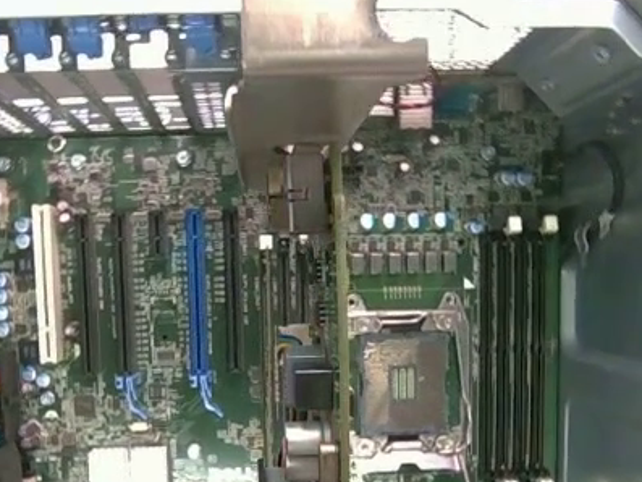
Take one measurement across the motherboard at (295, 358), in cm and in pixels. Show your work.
True span ≈ 31.1 cm
Opposite edges: (14, 389), (557, 331)
Apparent span = √((557 - 14)² + (389 - 331)²) = 546 px
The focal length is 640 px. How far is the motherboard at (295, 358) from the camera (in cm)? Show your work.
Depth = focal length × true span / apparent span = 640 × 31.1 / 546 = 36.5 cm
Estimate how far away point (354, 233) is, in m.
0.36
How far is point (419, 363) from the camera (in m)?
0.36
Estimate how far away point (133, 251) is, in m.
0.35
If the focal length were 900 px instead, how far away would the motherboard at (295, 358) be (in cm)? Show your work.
Depth = focal length × true span / apparent span = 900 × 31.1 / 546 = 51.3 cm
